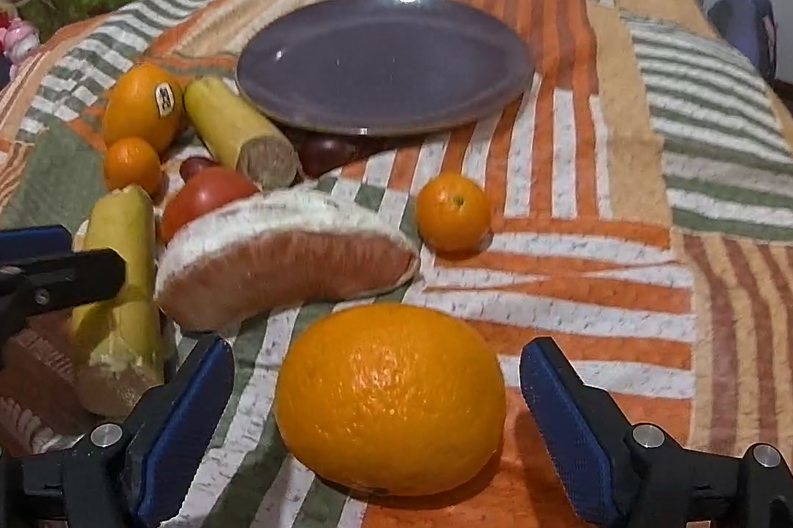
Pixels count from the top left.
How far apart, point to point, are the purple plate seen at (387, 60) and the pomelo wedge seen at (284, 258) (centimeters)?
~19.2 centimeters
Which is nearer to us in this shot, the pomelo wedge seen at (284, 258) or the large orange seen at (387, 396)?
The large orange is nearer the lens.
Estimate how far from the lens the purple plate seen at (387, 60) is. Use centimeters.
I'd say 29.4 centimeters.
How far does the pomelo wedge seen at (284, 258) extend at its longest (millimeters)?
Roughly 91 millimeters.
